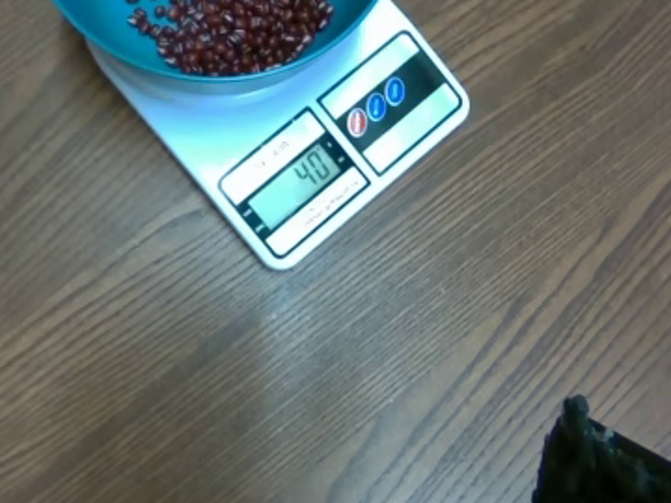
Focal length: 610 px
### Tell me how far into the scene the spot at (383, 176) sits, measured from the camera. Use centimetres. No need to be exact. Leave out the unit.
35

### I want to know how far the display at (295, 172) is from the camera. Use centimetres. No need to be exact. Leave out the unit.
33

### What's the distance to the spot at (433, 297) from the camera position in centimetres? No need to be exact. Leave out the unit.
36

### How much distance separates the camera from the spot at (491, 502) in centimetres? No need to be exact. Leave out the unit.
35

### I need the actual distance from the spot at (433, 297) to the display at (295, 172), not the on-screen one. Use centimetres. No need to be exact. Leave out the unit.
11

